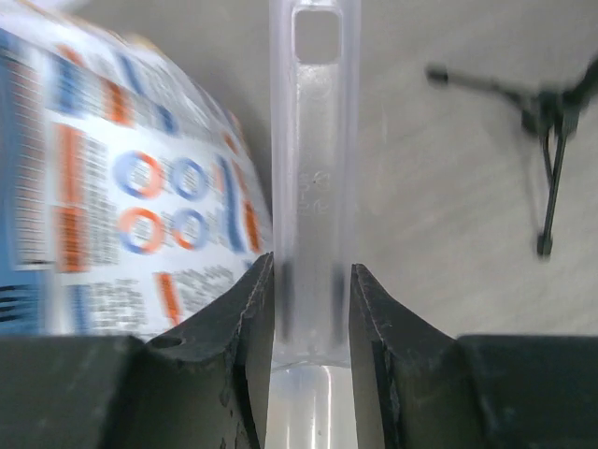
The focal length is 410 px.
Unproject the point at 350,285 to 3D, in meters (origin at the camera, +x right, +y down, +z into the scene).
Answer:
(0.017, 0.019, 0.127)

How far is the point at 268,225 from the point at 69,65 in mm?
174

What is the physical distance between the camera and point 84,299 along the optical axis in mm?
185

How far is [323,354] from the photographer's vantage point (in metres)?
0.126

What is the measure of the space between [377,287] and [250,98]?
35.4 cm

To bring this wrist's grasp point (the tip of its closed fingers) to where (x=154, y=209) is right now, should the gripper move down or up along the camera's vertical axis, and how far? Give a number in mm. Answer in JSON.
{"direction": "up", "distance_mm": 26}

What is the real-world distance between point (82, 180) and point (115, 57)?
0.089 meters

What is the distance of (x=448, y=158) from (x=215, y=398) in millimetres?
359

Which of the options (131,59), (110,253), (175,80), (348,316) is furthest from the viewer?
(175,80)

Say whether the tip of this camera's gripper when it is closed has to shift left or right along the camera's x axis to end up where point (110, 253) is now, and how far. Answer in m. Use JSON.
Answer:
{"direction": "left", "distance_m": 0.097}

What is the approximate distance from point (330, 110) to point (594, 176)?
0.340 m

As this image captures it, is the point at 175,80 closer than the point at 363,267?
No

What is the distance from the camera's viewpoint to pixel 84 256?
0.620 feet

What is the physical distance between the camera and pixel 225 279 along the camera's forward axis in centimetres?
26.0

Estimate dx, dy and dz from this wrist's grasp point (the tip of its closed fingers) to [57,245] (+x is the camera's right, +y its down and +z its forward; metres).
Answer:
(-0.109, -0.008, 0.029)

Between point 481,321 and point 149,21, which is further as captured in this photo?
point 149,21

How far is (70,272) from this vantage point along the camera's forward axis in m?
0.182

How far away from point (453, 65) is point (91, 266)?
351 millimetres

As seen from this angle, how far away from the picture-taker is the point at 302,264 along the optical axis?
0.393ft

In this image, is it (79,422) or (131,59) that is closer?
(79,422)

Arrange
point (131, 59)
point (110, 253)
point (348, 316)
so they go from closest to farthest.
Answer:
point (348, 316) → point (110, 253) → point (131, 59)

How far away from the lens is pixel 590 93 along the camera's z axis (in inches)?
9.88

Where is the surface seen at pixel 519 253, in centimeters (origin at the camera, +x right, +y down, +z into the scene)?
(19.7, 2.6, 34.8)

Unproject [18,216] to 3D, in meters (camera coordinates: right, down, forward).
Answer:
(-0.111, -0.003, 0.165)

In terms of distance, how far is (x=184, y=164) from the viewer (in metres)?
0.253

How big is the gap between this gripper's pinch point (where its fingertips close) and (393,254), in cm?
24.2

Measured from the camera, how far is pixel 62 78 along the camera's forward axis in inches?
7.67
